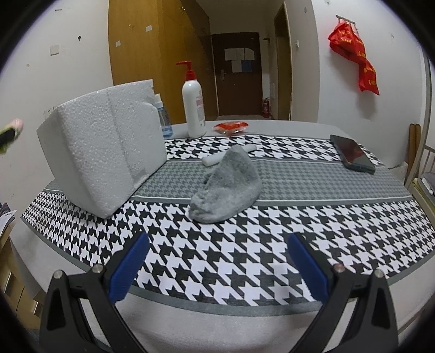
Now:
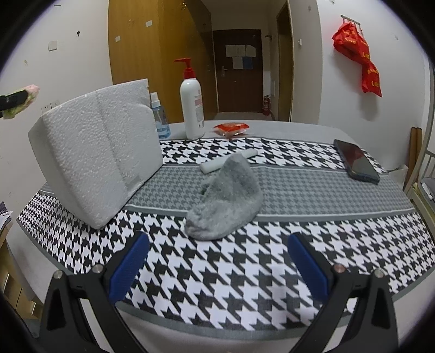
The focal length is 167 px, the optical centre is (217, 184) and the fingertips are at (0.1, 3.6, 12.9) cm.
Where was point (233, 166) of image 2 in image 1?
[234, 156]
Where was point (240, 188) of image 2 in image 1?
[240, 175]
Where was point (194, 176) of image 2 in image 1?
[197, 169]
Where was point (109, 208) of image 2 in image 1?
[117, 198]
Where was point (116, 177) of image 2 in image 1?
[124, 169]
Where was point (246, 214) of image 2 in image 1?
[246, 199]
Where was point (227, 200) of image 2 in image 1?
[228, 187]
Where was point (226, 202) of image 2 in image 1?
[227, 189]
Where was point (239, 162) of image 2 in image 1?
[239, 152]
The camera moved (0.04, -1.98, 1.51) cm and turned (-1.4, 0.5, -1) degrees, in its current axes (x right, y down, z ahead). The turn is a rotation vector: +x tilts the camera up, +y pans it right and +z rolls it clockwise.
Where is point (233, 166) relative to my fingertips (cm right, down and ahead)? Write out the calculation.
Match in image 1: (234, 156)
Lens distortion: small
With the camera's turn undone = (234, 156) rotated by (1.4, -0.5, 1) degrees = (233, 152)
Parallax in y = 152 - 166 = -14 px
Pixels from centre = 152 - 184 = -32 px
Depth = (focal length × move down - pixels from centre × move ahead) / parallax = (167 × (-1.98) - (-32) × 1.51) / (-14) = (-330.66 - (-48.32)) / (-14) = -282.34 / (-14) = 20.2 cm
Right of the camera = (x - centre x) × depth / focal length = (233 - 217) × 20.2 / 167 = 1.9 cm
Down from the camera = (y - centre y) × depth / focal length = (166 - 184) × 20.2 / 167 = -2.2 cm
From the fingertips = (right, down, depth) - fingertips = (1.9, -2.2, 20.2) - (0.1, 3.6, 12.9) = (1.8, -5.8, 7.3) cm
Would the fingertips close on that exact spot? no
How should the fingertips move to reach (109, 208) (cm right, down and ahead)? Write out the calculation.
Match in image 1: (117, 198)
Lens distortion: too large to triangulate
Depth by eye ≈ 18.4 cm
Right of the camera ≈ -14.2 cm
Down from the camera ≈ 3.2 cm
From the fingertips = (right, down, depth) - fingertips = (-14.2, 3.2, 18.4) - (0.1, 3.6, 12.9) = (-14.3, -0.4, 5.5) cm
Would the fingertips close on that exact spot? no
